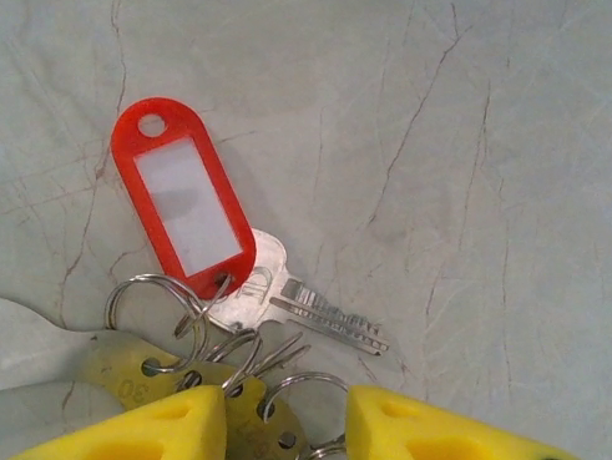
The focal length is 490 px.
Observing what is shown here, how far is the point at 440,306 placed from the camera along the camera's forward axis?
0.133 meters

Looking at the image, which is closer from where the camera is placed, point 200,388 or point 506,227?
point 200,388

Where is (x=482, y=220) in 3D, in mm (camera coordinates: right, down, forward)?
(49, -3, 138)

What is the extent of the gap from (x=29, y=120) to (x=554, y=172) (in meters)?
0.140

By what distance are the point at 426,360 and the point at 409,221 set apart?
3.7 centimetres

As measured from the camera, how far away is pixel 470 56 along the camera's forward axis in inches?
5.52

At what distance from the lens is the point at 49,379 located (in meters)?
0.103

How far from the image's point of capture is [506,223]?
14.1cm

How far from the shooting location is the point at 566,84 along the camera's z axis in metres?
0.150

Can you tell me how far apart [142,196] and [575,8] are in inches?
5.53

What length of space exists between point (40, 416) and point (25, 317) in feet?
0.071

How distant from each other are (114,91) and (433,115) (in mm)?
83

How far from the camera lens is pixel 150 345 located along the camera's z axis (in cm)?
10.9

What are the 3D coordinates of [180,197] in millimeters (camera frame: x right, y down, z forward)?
(-29, -8, 113)

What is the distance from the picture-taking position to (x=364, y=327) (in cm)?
12.6

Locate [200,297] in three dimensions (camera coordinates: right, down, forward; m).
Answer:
(-0.025, 0.016, 0.113)

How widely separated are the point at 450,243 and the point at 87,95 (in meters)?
0.099

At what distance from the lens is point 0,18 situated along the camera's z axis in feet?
0.341

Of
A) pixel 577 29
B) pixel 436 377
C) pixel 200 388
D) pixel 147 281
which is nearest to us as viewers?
pixel 200 388

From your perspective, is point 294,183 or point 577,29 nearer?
point 294,183

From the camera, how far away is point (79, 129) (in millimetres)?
108

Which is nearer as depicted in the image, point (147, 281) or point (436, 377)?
point (147, 281)

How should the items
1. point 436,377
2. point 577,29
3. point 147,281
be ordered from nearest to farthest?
point 147,281 < point 436,377 < point 577,29
